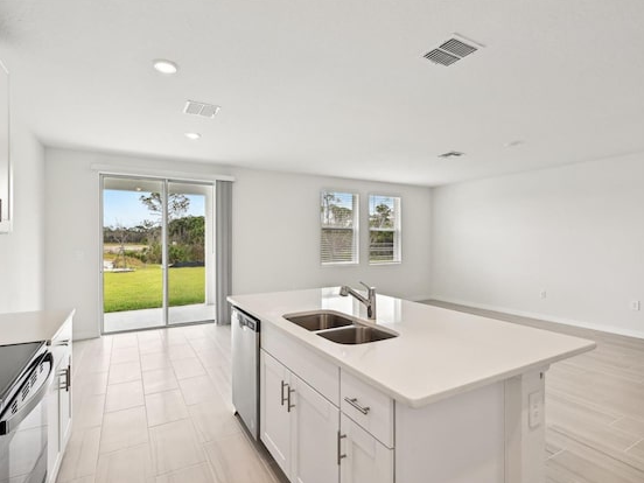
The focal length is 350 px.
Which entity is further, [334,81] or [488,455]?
[334,81]

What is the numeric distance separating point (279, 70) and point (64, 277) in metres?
4.14

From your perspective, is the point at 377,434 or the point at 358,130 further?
the point at 358,130

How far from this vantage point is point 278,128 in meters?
3.83

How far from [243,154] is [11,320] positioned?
343 centimetres

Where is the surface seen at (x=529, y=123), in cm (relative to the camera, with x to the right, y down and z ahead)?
(215, -123, 366)

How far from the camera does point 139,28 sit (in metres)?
2.00

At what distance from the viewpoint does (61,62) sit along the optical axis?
2361 mm

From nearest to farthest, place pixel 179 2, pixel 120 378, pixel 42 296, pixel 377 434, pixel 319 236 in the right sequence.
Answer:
pixel 377 434
pixel 179 2
pixel 120 378
pixel 42 296
pixel 319 236

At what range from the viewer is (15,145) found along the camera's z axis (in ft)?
10.6

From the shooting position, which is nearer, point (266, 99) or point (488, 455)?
point (488, 455)

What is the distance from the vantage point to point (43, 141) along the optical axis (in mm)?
4222

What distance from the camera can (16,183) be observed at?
10.9ft

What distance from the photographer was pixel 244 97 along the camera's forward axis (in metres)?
2.98

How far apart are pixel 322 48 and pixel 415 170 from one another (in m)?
4.24

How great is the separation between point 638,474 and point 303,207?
526 centimetres

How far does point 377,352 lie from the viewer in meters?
1.46

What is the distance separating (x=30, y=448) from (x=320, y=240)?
17.9 ft

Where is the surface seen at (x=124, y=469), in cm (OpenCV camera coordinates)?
(-119, 137, 207)

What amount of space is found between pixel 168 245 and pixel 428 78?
4.28 metres

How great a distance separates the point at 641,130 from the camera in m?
3.92

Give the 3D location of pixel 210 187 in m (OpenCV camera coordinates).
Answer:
(-1.82, -0.89, 5.66)

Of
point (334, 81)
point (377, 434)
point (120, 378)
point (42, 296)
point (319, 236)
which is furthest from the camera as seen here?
point (319, 236)
